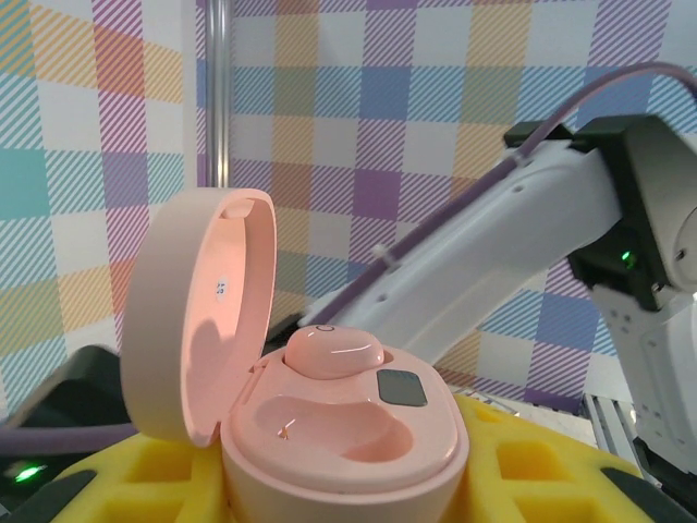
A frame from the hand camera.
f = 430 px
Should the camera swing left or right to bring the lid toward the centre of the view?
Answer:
Left.
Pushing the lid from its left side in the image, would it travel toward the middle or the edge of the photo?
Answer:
The middle.
